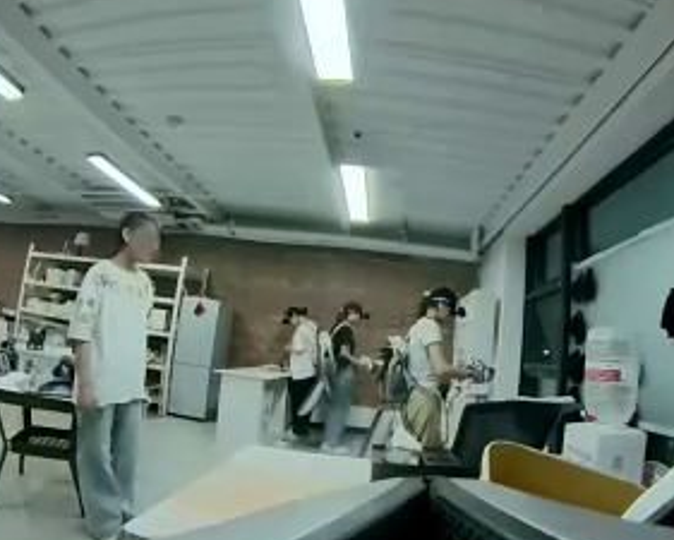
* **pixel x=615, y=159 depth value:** 7.8 feet
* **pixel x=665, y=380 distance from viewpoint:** 5.3 feet
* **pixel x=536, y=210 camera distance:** 11.8 feet
